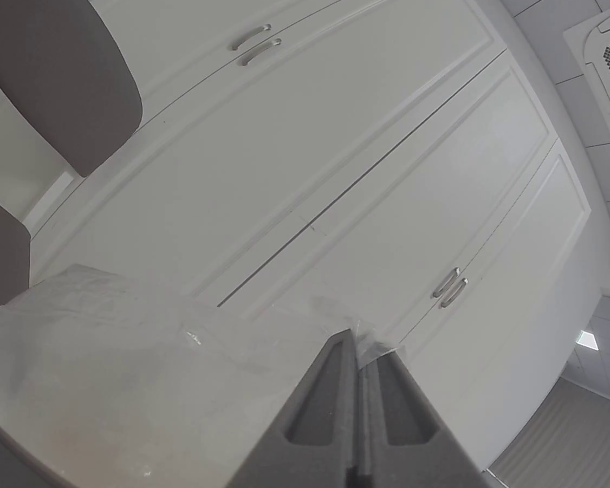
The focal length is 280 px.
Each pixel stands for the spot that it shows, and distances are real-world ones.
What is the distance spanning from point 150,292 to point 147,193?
0.209m

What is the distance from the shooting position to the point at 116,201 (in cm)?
55.4

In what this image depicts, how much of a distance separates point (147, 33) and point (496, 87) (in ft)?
3.260

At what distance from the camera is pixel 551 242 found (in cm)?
77.3

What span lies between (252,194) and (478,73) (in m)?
0.747

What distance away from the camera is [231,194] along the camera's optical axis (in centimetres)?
59.0

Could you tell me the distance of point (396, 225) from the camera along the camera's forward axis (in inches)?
25.97

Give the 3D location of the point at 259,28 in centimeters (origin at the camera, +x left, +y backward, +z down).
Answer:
(12.6, -53.4, -48.8)

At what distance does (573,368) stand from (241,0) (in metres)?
7.284

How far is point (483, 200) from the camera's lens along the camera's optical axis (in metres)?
0.696

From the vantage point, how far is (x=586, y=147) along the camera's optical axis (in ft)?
4.643

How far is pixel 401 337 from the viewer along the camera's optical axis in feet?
2.310

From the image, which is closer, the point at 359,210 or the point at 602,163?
the point at 359,210

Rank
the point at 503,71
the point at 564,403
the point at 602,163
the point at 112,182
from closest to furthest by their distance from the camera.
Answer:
the point at 112,182, the point at 503,71, the point at 602,163, the point at 564,403

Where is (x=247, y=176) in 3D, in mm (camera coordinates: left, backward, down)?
(126, -590, -140)

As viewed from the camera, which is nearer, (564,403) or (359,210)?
(359,210)

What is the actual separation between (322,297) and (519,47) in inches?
80.77

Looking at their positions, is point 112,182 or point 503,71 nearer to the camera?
point 112,182

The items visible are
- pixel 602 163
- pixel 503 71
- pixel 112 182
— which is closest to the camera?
pixel 112 182

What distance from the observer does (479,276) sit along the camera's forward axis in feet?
2.385

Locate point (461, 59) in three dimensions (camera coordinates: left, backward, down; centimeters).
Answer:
(-44.9, -62.4, -53.4)

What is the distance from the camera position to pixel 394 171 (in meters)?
0.640

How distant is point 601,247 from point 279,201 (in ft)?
9.033
